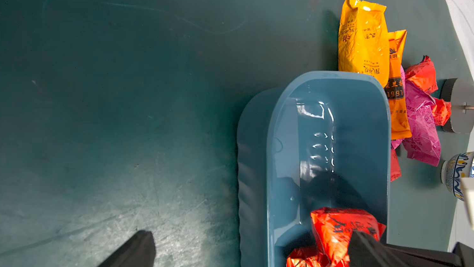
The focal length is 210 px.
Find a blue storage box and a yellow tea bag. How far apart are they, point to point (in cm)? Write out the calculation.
Blue storage box: pixel (313, 132), depth ≈ 24.5 cm
Yellow tea bag: pixel (362, 32), depth ≈ 23.9 cm
Gap across the image ≈ 11.7 cm
Depth gap = 24.5 - 23.9 = 0.6 cm
Total distance = √(gap across the image² + depth gap²) = √(11.7² + 0.6²) = 11.7 cm
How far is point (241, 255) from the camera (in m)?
0.190
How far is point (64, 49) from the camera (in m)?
0.129
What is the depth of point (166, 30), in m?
0.159
